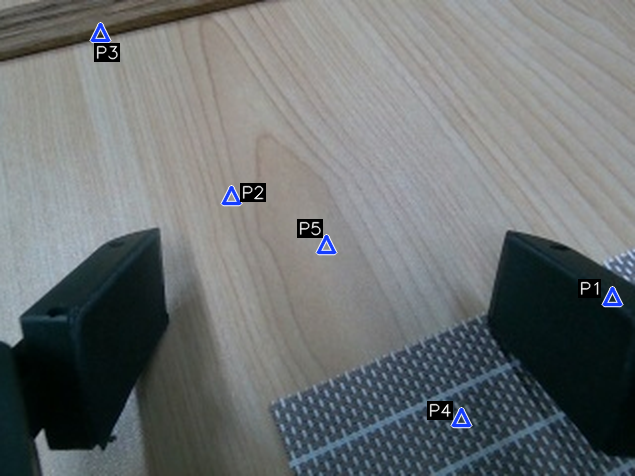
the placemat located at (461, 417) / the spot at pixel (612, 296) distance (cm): 4.3
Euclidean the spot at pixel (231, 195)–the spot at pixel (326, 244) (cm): 3.0
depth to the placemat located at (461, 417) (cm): 9.5
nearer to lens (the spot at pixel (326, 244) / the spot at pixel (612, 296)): spot at pixel (612, 296)
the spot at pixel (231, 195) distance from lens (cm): 11.9
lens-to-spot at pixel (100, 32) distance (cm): 14.5
